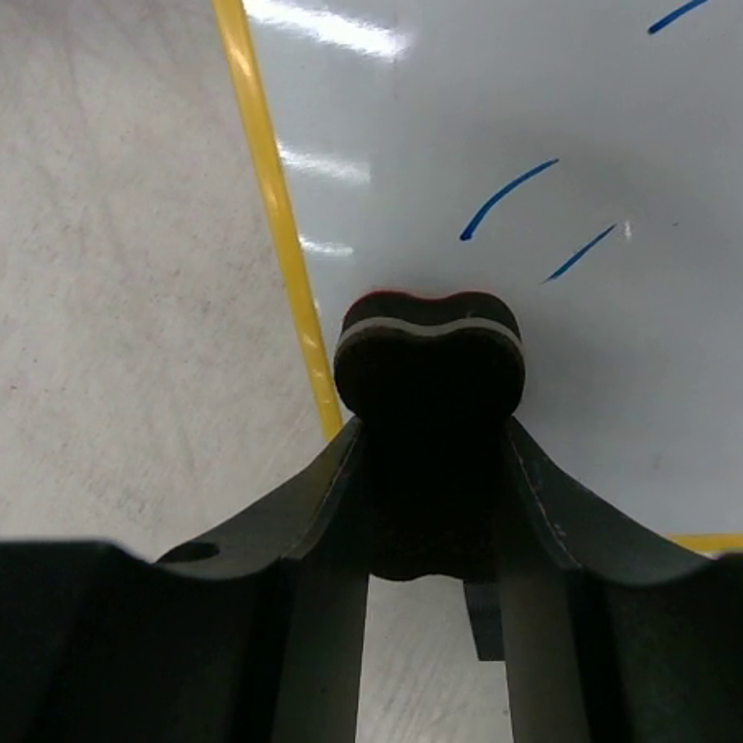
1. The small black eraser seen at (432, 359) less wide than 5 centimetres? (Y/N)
Y
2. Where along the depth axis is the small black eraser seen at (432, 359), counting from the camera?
0.129 metres
